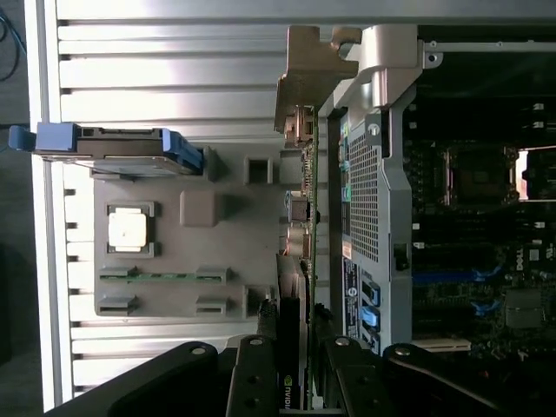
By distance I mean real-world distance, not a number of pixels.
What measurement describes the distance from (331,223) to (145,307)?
0.799 ft

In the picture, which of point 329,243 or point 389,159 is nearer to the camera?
point 389,159

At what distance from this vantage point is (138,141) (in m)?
0.26

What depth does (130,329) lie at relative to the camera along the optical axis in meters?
0.42

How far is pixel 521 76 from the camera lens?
32.4 centimetres

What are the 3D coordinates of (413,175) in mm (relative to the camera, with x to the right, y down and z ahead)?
(159, -44, 400)

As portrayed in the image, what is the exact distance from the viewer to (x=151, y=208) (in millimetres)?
395

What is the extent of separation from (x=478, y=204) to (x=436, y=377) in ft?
1.23

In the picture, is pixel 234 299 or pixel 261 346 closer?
pixel 261 346

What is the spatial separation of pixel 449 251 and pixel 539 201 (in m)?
0.12

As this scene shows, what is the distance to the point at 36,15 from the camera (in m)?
0.41

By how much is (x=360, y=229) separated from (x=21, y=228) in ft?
4.71

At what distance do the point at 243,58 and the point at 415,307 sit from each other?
1.190 ft

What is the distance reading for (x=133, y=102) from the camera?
409mm

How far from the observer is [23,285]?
1294 millimetres

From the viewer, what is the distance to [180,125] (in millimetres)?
411

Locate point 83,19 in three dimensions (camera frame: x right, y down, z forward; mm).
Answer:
(-233, -233, 407)

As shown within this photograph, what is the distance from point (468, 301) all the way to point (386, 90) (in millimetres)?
292

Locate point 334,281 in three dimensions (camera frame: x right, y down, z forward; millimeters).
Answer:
(68, 82, 405)

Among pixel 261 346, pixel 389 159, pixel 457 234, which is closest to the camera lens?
pixel 261 346

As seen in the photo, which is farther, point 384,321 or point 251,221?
point 251,221

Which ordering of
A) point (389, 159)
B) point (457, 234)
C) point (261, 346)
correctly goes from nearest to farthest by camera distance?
point (261, 346)
point (389, 159)
point (457, 234)

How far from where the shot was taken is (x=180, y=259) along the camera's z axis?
0.41 metres
